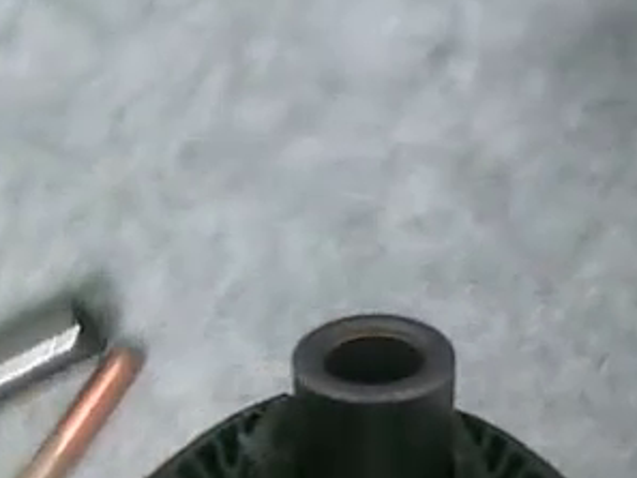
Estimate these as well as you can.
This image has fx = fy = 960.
Depth reading at the surface at [318, 305]?
A: 11.9 cm B: 25.5 cm
Answer:
B
The surface at [7, 292] — depth?
A: 40.8 cm B: 17.9 cm C: 61.6 cm D: 27.1 cm
Answer:
D
Give me the depth of the surface at [556, 258].
A: 12.7 cm B: 24.4 cm
Answer:
B
Depth estimate for the surface at [380, 243], please.
A: 15.9 cm B: 25.2 cm
Answer:
B
What's the range from the camera to the surface at [451, 159]?
A: 10.5 cm B: 16.2 cm C: 24.9 cm D: 38.3 cm
Answer:
C
Please determine how far apart the surface at [451, 159] and the surface at [380, 243] are.
A: 5.9 cm B: 12.2 cm C: 2.9 cm
Answer:
C
how far away is the surface at [224, 230] from the camera in this shot
A: 26.0 cm B: 17.8 cm C: 37.9 cm D: 55.3 cm
Answer:
A
